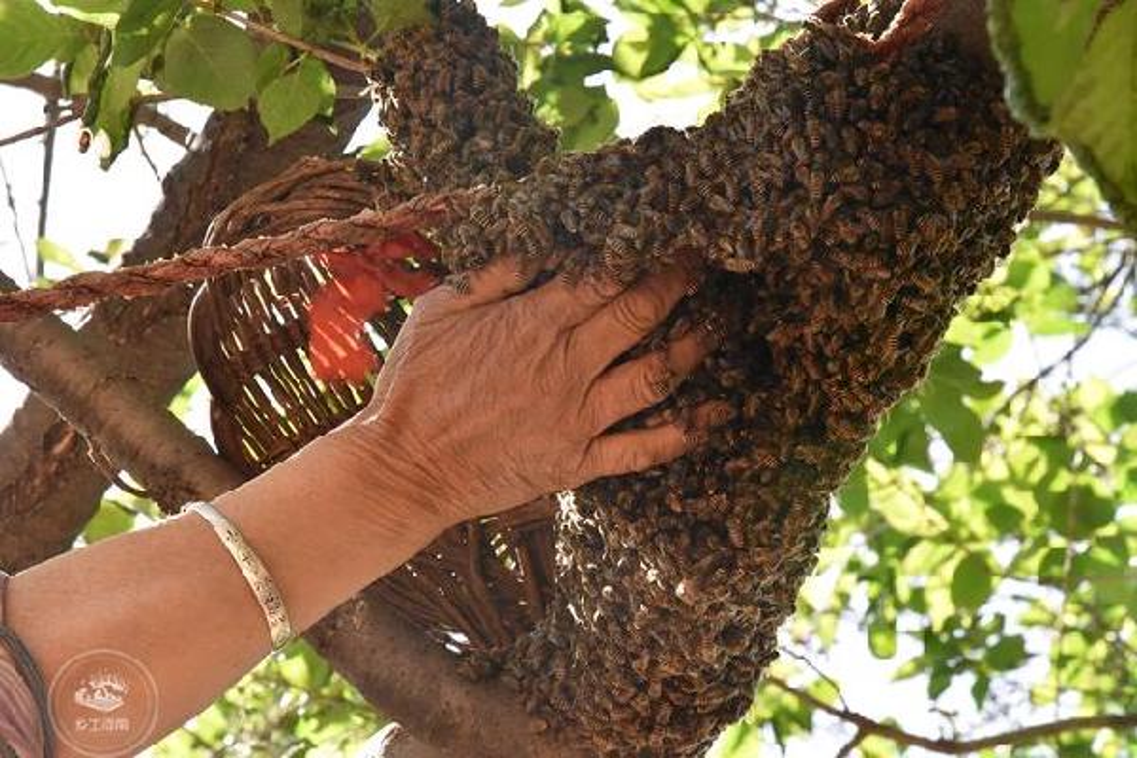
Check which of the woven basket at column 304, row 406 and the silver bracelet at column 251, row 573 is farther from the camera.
woven basket

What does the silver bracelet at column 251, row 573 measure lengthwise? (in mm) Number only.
70

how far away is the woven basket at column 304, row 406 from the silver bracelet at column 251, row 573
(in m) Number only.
0.240

